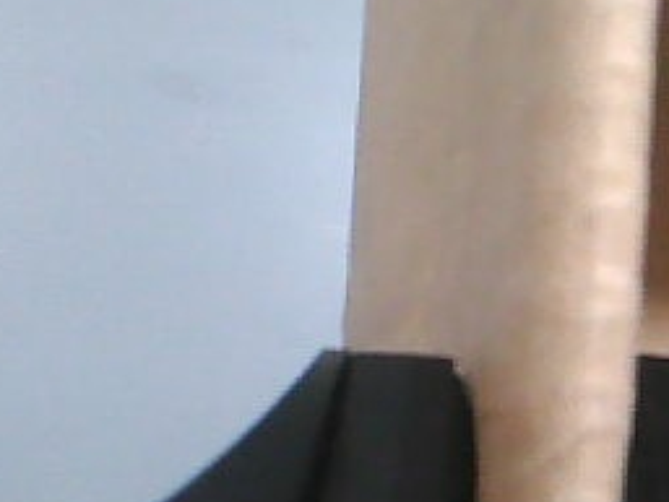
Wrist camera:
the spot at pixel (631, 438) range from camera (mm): 95
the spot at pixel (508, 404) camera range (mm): 97
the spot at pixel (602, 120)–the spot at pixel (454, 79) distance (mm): 38
